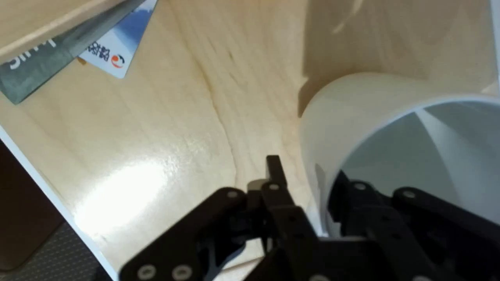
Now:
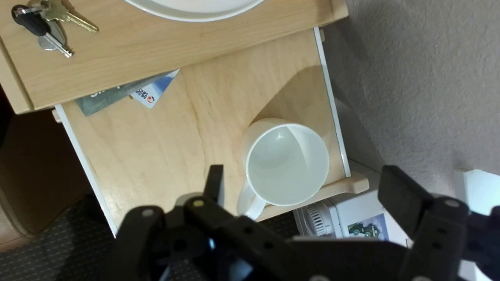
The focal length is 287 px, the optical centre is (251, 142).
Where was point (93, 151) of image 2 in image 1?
[47, 161]
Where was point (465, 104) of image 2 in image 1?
out of view
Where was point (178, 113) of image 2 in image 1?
[173, 81]
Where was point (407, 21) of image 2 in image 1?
out of view
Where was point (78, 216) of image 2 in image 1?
hidden
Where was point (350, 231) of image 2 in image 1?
hidden
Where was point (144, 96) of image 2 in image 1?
[105, 56]
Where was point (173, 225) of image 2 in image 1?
on the gripper
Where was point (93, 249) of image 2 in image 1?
hidden
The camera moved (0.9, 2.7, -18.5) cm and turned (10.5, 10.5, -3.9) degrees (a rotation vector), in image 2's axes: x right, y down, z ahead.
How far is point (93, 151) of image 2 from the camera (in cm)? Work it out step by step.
In image 1: (47, 161)
Lens distortion: small
Corrected for the turn = (47, 161) rotated by (-10.5, -10.5, 3.9) degrees = (-56, 204)
Disparity in x = -56 - 93 = -149 px
Pixels from centre = -56 - 251 = -307 px
Depth = (focal length × move right - pixels from centre × move ahead) / disparity = (287 × 0.9 - (-307) × (-18.5)) / (-149) = (258.3 - 5679.5) / (-149) = -5421.2 / (-149) = 36.4 cm
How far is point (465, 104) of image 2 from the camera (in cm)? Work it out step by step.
In image 1: out of view, so can't triangulate
Estimated depth ≈ 35.5 cm
